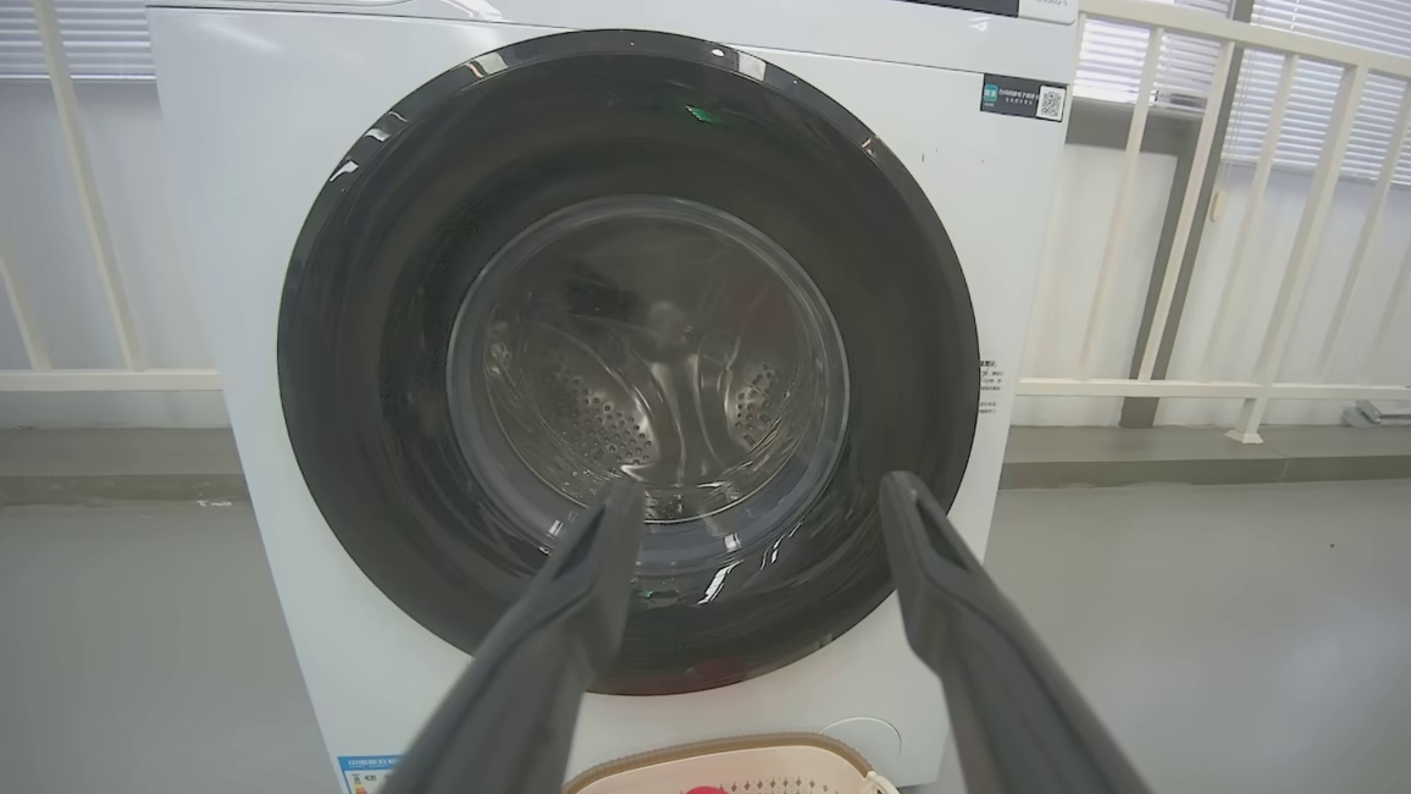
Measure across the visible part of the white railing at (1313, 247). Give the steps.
Real size ≈ 93.2 cm
Edge pixels: (1289, 399), (1346, 45)
Size in pixels = sqrt((1346 - 1289)^2 + (399 - 45)^2) = 359 px
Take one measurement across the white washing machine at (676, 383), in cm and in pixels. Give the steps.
Real size ≈ 59.2 cm
Edge pixels: (225, 383), (1012, 383)
Size in pixels = 1012 - 225 = 787 px
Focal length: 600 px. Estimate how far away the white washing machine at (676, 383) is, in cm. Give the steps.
Distance from the camera = focal length * real size / size in pixels = 600 * 59.2 / 787 = 45.1 cm
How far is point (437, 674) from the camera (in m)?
0.505
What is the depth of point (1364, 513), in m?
1.459
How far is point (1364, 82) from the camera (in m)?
1.431
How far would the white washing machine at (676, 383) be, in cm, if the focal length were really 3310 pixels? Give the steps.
Distance from the camera = focal length * real size / size in pixels = 3310 * 59.2 / 787 = 249.0 cm
